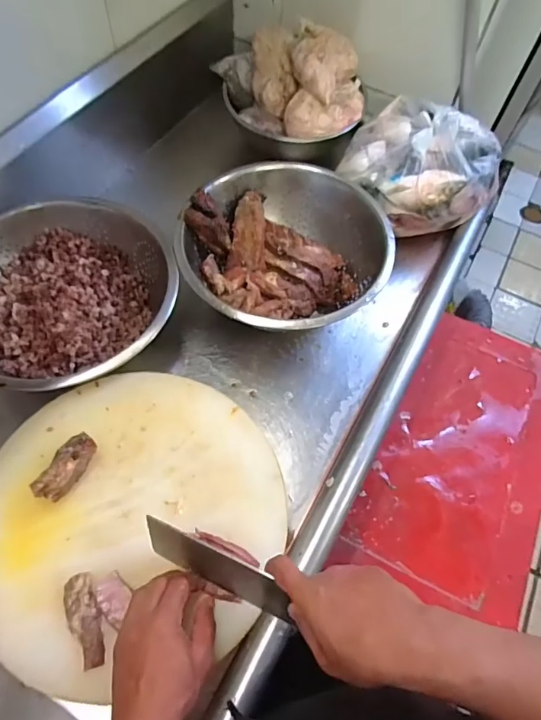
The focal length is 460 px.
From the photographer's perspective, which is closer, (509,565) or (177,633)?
(177,633)

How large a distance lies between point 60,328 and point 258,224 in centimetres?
35.0

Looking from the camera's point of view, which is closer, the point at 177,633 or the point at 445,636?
the point at 445,636

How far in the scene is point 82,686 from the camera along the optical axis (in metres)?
0.447

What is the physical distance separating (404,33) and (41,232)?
0.757m

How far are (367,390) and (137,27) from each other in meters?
0.763

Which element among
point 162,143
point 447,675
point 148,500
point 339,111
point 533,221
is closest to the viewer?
point 447,675

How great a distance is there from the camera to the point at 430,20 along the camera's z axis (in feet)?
2.718

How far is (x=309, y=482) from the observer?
2.165 ft

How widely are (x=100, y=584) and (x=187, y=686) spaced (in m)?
0.161

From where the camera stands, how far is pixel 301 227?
2.779 feet

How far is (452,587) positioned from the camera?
2.837 feet

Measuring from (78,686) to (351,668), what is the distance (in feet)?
0.916

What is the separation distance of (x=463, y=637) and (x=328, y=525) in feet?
0.906

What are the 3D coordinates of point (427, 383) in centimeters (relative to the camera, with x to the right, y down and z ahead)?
(36.2, 5.4, 106.1)

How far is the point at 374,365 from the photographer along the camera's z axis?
760mm

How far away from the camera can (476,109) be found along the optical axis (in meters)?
1.105

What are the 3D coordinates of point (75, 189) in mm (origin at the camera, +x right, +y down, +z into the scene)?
(-364, -318, 853)

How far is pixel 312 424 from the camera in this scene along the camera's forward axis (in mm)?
704

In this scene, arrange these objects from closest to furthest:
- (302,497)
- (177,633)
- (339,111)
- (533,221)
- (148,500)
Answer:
(177,633)
(148,500)
(302,497)
(339,111)
(533,221)

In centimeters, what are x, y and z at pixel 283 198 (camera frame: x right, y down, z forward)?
(2.4, -29.2, 82.7)

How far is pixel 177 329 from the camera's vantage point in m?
0.785
